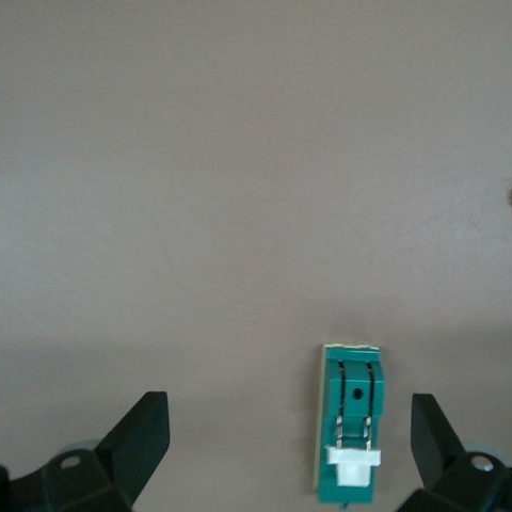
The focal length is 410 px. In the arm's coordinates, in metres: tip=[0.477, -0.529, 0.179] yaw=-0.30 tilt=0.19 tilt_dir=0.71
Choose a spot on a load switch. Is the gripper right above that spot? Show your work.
Load switch: pixel (350, 427)
Spot straight below the gripper: (282, 350)
Offset right in the picture: about 0.049 m
Offset up in the picture: about -0.053 m
Picture right, in the arm's axes = (cos(yaw), sin(yaw)) = (cos(-0.30), sin(-0.30)) = (0.955, -0.296)
Picture up, in the arm's axes = (-sin(yaw), cos(yaw)) = (0.296, 0.955)
Move = offset right * picture right + offset up * picture up = 0.049 * (0.955, -0.296) + (-0.053) * (0.296, 0.955) = (0.031, -0.065) m
Goal = tip + move = (0.477, -0.529) + (0.031, -0.065) = (0.508, -0.594) m
Distance to move = sqrt(0.031^2 + (-0.065)^2) = 0.072 m
Lined up (within 0.02 m)? 0.072 >= 0.02, so no
